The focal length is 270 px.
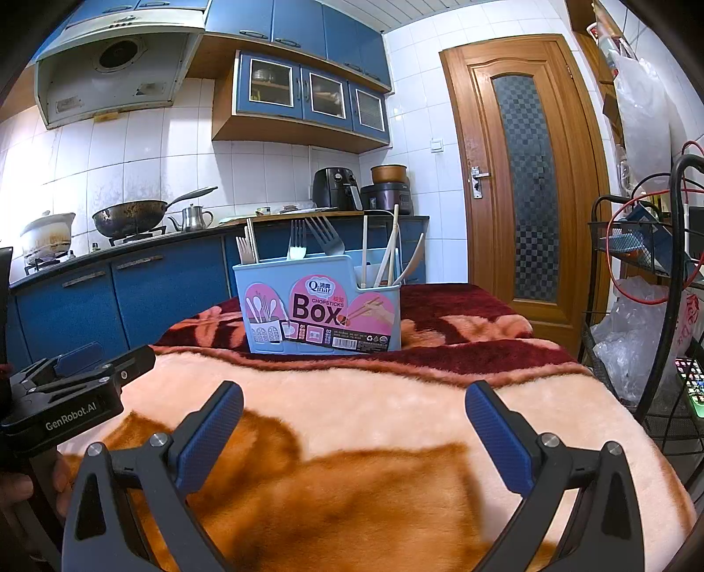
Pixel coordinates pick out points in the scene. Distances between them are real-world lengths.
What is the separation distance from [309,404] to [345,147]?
1.821 metres

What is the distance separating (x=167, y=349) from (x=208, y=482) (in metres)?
0.276

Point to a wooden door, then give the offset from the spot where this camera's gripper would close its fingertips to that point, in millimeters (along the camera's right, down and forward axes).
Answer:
(523, 175), offset (880, -707, 943)

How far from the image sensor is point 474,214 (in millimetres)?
1296

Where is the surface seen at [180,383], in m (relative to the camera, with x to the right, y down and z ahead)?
(-0.184, 0.083, 0.237)

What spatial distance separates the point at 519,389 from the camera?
0.607ft

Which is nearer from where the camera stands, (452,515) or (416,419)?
(452,515)

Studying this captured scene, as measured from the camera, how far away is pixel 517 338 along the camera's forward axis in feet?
0.981

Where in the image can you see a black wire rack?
[663,345]

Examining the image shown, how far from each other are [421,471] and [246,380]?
18.4 cm

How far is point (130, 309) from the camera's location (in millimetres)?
587

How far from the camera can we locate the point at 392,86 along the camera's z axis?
141.5 centimetres

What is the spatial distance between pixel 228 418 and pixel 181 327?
16.08 inches

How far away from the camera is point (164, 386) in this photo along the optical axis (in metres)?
0.229

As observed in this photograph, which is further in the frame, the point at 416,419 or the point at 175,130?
the point at 175,130

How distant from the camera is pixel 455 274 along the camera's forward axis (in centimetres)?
157.6

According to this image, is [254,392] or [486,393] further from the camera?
[254,392]

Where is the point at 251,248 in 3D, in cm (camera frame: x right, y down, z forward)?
(-13.5, -7.6, 33.5)

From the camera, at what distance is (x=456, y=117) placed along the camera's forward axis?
1.190 meters
